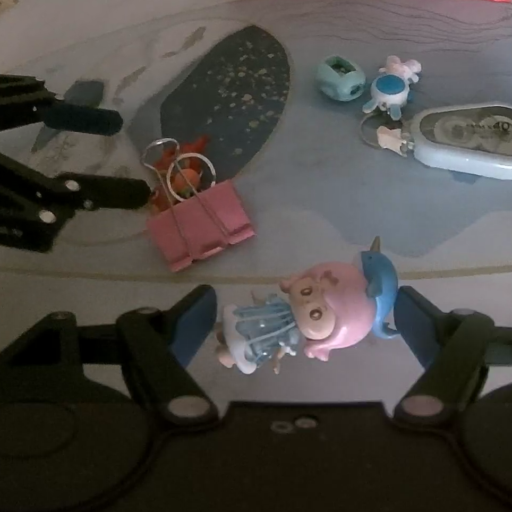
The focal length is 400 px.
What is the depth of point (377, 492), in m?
0.039
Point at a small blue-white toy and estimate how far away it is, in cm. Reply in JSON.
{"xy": [393, 88], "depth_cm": 23.1}
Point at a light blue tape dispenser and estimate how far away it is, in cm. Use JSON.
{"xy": [475, 141], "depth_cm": 20.5}
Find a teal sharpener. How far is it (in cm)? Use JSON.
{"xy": [341, 80], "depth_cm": 24.0}
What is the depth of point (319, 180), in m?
0.225
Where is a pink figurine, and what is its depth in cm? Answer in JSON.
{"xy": [310, 314], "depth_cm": 12.9}
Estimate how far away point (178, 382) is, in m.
0.063
